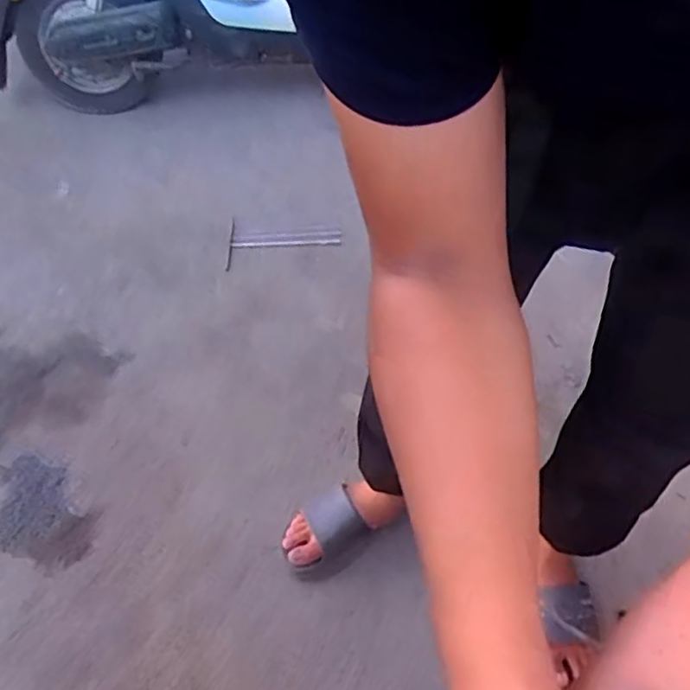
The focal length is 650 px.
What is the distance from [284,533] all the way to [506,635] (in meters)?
0.84

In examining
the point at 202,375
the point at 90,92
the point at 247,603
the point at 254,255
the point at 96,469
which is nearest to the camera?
the point at 247,603

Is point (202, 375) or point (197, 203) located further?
point (197, 203)

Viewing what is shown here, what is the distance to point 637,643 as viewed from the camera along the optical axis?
311 millimetres

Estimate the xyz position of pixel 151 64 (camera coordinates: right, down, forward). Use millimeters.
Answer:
(-515, -747, 1720)

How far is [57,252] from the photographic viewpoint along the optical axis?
5.098ft

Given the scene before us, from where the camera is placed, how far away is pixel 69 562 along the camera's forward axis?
1.08 m

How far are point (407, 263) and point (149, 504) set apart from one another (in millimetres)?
920

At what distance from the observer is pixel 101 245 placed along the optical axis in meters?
1.56

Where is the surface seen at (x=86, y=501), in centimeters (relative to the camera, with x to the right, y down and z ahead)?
(-45.8, 27.8, 114.4)

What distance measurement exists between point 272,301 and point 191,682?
76.5 cm

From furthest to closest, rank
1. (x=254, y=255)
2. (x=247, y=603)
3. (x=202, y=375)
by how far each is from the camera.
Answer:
(x=254, y=255)
(x=202, y=375)
(x=247, y=603)

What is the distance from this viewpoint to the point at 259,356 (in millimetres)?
1340

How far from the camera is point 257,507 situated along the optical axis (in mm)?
1115

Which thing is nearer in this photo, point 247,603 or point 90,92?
point 247,603

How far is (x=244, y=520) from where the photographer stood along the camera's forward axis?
110.9 centimetres

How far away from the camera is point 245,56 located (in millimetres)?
1735

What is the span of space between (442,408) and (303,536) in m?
0.77

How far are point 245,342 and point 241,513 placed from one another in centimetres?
38.1

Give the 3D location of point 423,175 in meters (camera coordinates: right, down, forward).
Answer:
(0.040, -0.087, 0.331)

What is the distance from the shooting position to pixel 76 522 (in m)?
1.13

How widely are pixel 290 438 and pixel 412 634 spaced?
1.321 ft

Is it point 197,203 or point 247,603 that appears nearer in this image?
point 247,603
